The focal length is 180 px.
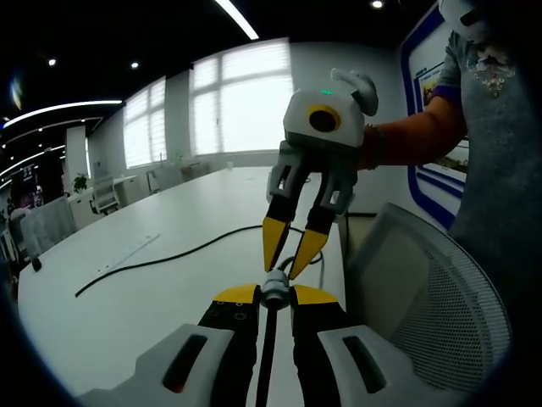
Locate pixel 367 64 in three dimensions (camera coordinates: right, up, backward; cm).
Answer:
(132.7, 198.9, -167.2)

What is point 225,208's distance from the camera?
2.576 feet

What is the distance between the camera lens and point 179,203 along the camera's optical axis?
89.5 centimetres

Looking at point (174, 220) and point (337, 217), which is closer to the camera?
point (337, 217)

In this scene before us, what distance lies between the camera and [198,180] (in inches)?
60.77

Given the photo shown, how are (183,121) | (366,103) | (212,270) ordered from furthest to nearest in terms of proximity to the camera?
(183,121) > (212,270) > (366,103)

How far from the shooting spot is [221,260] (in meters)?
0.42

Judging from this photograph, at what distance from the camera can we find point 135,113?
314.4 cm

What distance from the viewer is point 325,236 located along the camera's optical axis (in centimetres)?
14.8

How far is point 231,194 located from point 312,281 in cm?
76.6

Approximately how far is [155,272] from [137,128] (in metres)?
4.75

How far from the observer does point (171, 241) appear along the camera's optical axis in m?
0.50

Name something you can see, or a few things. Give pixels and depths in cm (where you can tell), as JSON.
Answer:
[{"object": "gland", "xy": [273, 287], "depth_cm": 10.8}, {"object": "mesh chair", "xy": [432, 288]}]

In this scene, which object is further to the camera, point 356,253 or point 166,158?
point 166,158

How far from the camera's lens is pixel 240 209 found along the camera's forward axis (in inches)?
29.53

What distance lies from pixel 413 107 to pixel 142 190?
4944mm

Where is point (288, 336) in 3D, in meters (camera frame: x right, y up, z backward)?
(0.022, -0.199, -0.220)

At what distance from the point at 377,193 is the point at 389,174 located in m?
0.34
